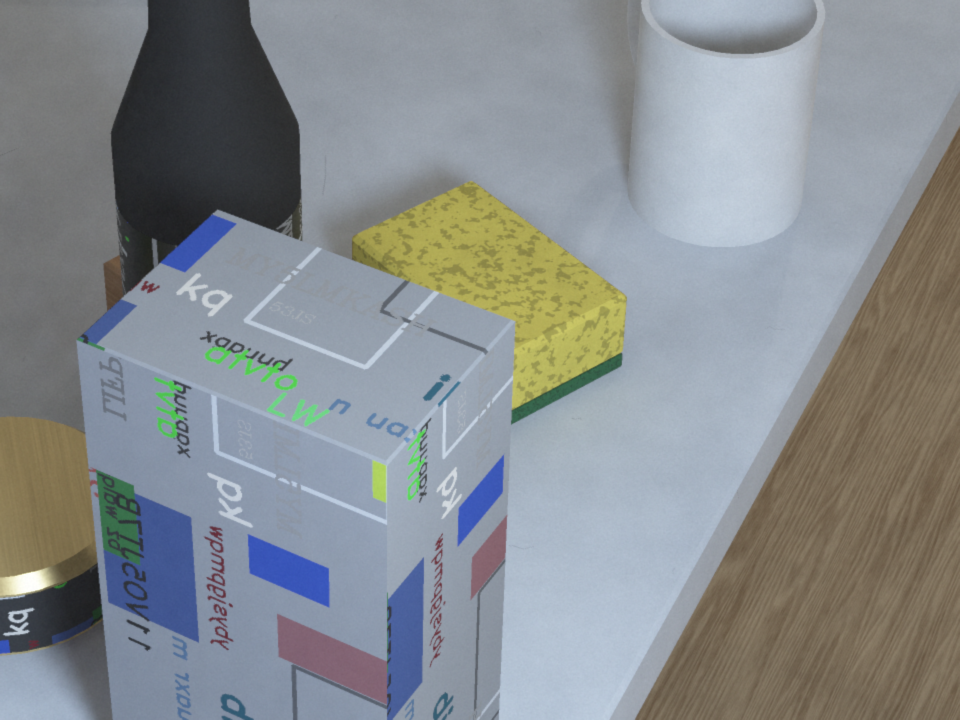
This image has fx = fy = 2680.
sensor-to-point (x=937, y=525) distance:
210 centimeters.
the sponge at (x=508, y=283) observed depth:
97 centimeters.
point (x=258, y=595) distance from lens:
75 centimeters.
point (x=510, y=572) ↔ the sponge at (x=508, y=283) distance:
12 centimeters.
which nearer point (x=354, y=648) or point (x=510, y=572):
Point (x=354, y=648).
point-to-point distance point (x=220, y=234)–point (x=354, y=648):
12 centimeters.
3D distance between point (x=158, y=226) and point (x=645, y=80):
25 centimeters.
